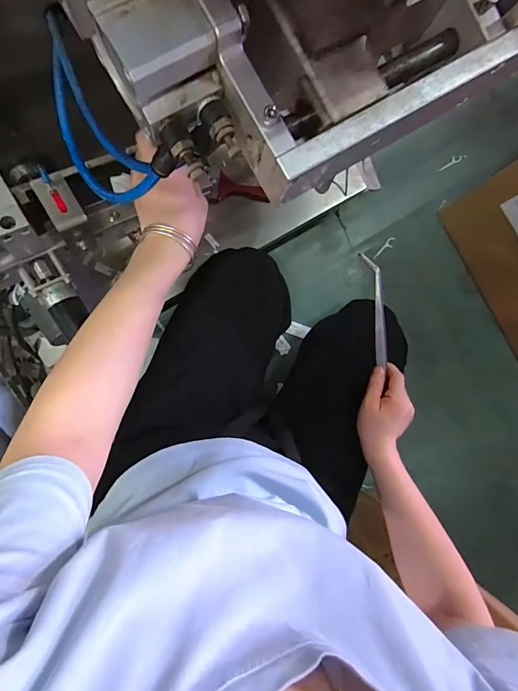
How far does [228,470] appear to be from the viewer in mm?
401

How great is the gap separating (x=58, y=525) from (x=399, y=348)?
0.582m

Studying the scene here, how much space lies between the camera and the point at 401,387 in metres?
0.510

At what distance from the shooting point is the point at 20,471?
24.3cm

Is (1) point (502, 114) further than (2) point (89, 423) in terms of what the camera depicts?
Yes

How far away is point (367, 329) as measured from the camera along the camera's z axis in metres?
0.550

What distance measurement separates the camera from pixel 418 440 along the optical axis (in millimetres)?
1015

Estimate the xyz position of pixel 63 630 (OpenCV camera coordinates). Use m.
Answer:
(-0.082, 0.120, 0.156)

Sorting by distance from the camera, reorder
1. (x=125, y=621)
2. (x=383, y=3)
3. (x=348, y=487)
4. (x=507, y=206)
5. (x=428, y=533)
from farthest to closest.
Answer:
(x=507, y=206) > (x=348, y=487) > (x=428, y=533) > (x=383, y=3) > (x=125, y=621)

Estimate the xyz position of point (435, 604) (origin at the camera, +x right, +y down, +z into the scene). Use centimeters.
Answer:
(18.9, 27.6, 39.5)

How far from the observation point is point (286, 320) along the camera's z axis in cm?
63.8

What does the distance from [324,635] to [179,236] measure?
13.83 inches

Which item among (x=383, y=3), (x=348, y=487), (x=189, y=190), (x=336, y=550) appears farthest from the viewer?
(x=348, y=487)

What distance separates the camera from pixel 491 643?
0.313 m

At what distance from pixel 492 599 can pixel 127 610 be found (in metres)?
0.604

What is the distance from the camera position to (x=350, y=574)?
0.263 m

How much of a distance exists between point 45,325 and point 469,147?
3.311ft

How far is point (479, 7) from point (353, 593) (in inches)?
15.37

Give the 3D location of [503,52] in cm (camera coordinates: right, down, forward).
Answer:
(15.8, -18.9, 23.8)

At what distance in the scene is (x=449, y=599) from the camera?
0.390 m

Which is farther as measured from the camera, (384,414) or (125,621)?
(384,414)

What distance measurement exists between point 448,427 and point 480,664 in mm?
719

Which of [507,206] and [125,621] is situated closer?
[125,621]
